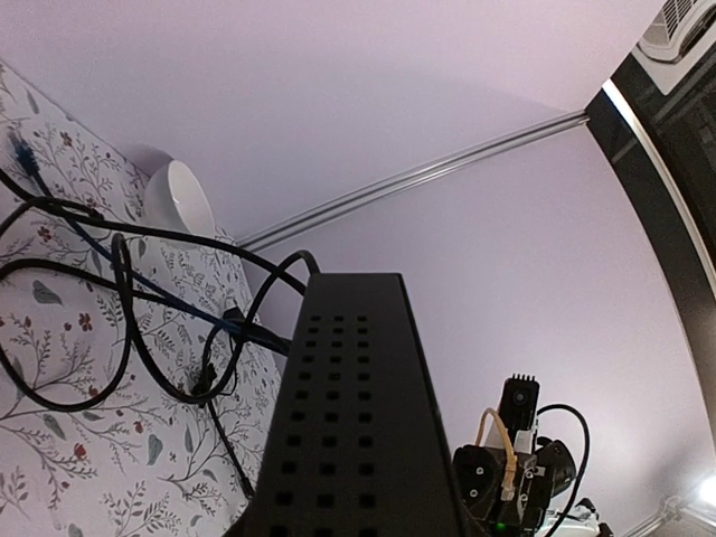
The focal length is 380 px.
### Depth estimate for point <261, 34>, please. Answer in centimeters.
The depth is 34.6 cm.

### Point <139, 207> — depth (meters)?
It's 0.425 m away.

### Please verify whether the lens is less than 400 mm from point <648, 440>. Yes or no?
No.

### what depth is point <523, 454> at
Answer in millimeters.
It's roughly 287 mm from the lens.

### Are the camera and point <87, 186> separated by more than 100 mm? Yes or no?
Yes.

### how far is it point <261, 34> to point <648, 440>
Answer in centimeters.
Just about 111.0 cm.

